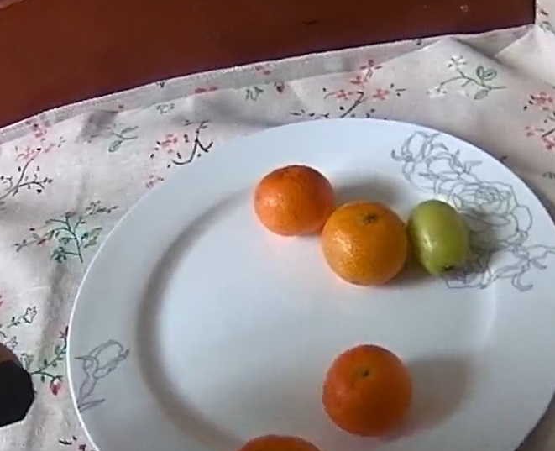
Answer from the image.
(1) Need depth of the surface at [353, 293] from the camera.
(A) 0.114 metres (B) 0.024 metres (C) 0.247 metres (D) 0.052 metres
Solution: (C)
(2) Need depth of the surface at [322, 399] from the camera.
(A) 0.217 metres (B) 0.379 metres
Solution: (A)
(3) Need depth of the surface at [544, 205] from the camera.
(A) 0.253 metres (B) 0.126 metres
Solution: (A)
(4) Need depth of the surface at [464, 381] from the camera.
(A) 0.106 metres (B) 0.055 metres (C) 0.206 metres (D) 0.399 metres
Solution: (C)
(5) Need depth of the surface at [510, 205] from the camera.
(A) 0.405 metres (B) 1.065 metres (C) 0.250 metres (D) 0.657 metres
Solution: (C)
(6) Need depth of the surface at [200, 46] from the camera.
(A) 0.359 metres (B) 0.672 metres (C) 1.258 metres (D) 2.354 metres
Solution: (A)
